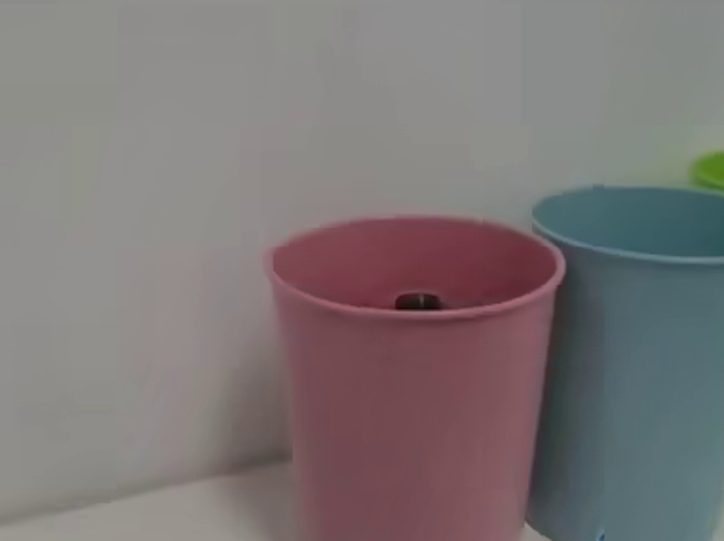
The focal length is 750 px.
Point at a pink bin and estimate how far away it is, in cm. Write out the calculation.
Location: (411, 464)
Edge pixels: (291, 427), (534, 427)
Size in the image = 534 - 291 = 243 px
Physical size ≈ 14.0 cm
Distance = focal length * physical size / size in the image = 750 * 14.0 / 243 = 43.2 cm
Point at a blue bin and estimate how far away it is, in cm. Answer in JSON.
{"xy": [662, 333], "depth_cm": 43.5}
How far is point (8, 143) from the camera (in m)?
0.47
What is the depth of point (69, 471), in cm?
58.7
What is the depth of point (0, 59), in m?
0.45
